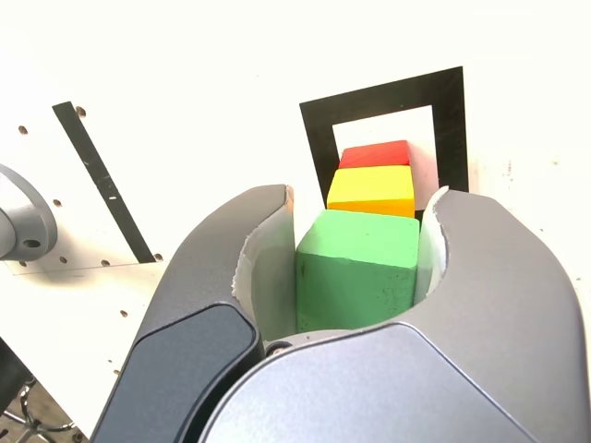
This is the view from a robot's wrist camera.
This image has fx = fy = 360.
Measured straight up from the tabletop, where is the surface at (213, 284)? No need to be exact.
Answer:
Its height is 0.18m.
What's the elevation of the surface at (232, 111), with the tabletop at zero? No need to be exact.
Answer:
It's 0.00m up.
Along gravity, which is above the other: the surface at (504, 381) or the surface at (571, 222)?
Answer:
The surface at (504, 381) is higher.
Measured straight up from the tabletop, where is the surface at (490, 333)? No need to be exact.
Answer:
It's 0.19m up.
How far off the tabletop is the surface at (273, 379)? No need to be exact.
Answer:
It's 0.20m up.
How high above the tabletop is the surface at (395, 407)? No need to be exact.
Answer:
It's 0.20m up.
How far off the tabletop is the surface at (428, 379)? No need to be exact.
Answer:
It's 0.20m up.
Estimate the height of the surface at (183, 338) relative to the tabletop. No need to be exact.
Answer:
It's 0.19m up.
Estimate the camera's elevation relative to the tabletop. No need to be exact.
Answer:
The camera is at 0.23m.
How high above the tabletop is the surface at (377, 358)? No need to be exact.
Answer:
Its height is 0.19m.
